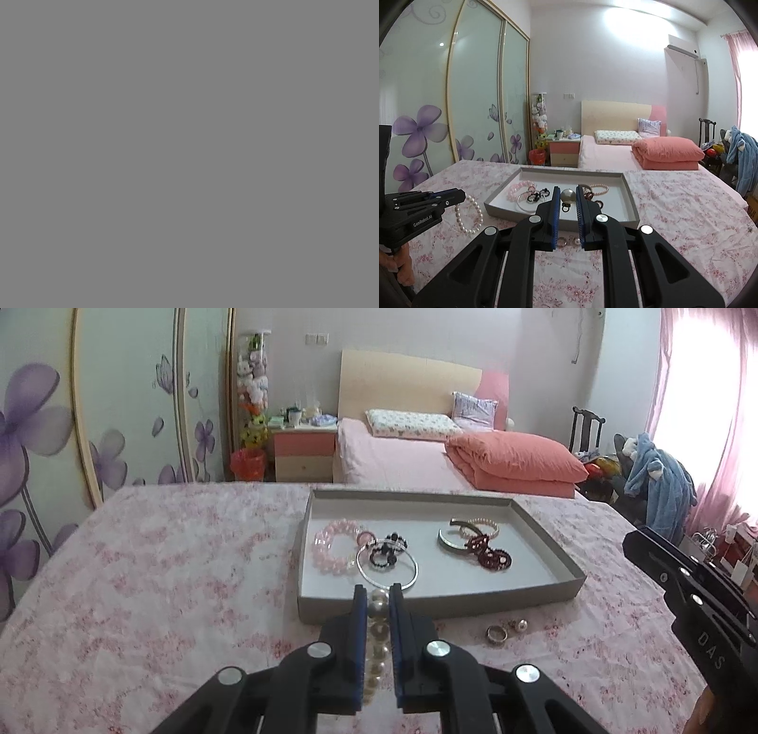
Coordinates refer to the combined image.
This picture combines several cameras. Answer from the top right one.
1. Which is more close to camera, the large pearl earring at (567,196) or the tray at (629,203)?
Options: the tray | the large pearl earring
the large pearl earring
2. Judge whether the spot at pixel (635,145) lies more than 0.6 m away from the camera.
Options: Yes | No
Yes
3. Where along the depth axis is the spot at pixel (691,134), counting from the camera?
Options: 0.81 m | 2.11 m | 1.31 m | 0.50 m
2.11 m
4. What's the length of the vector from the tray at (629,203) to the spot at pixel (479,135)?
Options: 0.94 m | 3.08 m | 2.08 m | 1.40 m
1.40 m
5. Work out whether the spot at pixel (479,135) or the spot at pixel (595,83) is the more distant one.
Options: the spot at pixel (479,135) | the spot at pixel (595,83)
the spot at pixel (595,83)
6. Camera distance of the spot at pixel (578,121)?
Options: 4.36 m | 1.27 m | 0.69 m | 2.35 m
2.35 m
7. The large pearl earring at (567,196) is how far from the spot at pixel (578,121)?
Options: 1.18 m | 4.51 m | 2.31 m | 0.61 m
2.31 m
